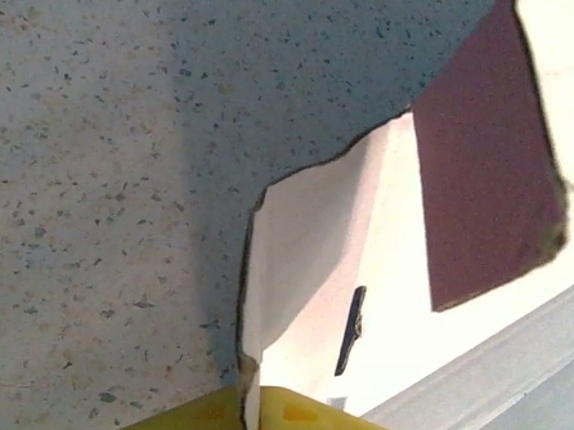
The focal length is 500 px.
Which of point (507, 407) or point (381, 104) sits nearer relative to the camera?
point (507, 407)

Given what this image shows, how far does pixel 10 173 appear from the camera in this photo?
162 mm

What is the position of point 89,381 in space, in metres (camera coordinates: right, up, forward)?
(-0.062, -0.052, 0.151)

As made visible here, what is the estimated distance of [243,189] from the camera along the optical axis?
19.1 centimetres

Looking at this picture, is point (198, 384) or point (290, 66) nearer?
point (198, 384)

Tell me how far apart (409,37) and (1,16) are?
0.178 meters

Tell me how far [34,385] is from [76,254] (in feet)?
0.141

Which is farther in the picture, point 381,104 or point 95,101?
point 381,104

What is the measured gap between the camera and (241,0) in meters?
0.219

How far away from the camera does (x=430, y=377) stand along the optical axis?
0.638ft

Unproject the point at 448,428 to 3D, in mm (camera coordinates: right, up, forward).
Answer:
(61, -80, 190)

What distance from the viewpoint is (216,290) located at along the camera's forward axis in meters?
0.175

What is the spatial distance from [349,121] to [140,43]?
0.092 m

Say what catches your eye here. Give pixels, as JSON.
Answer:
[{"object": "pink panel", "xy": [484, 168]}, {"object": "narrow dark slit", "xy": [351, 328]}]

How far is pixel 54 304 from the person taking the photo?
0.507ft

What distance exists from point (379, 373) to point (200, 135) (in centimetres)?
10.9

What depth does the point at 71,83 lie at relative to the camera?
18.0cm

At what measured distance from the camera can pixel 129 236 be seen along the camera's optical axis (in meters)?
0.170
